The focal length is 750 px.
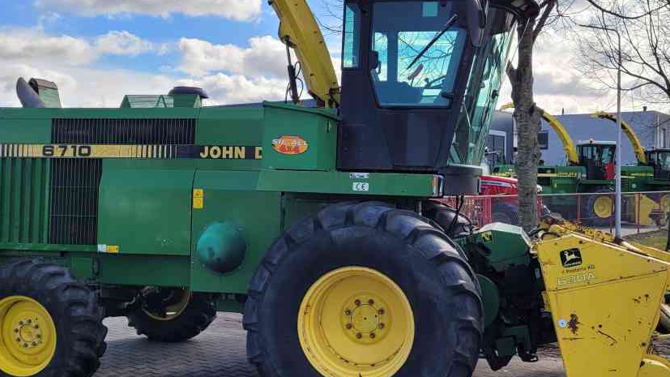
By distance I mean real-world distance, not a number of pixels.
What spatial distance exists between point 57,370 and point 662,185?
2821cm

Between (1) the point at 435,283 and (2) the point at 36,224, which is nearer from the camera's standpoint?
(1) the point at 435,283

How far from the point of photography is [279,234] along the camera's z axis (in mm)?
6040

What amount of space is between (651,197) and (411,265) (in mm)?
20670

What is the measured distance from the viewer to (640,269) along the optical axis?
4988 millimetres

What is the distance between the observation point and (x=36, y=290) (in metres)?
6.20

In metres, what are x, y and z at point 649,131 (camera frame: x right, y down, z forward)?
(22.73, -4.10, 53.58)

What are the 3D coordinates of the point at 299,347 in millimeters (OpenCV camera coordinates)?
(-254, 1142, 5434)

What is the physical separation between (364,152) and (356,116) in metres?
0.29

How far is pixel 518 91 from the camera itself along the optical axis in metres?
12.3

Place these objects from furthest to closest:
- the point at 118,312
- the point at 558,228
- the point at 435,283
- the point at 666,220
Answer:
the point at 666,220, the point at 118,312, the point at 558,228, the point at 435,283

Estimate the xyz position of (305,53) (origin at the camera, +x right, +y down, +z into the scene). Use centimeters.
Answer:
(-30, -136, 766)

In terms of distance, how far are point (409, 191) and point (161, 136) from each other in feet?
7.76

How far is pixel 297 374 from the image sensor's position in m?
5.41

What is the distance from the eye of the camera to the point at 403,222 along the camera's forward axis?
5326 millimetres

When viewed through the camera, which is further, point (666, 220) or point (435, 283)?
point (666, 220)

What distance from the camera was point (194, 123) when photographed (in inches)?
260

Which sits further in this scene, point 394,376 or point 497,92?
point 497,92

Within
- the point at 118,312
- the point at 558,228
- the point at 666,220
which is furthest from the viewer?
the point at 666,220

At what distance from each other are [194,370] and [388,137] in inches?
122

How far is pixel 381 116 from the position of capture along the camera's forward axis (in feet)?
19.3

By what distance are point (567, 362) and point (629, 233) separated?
58.8 ft

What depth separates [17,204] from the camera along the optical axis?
7.06 m
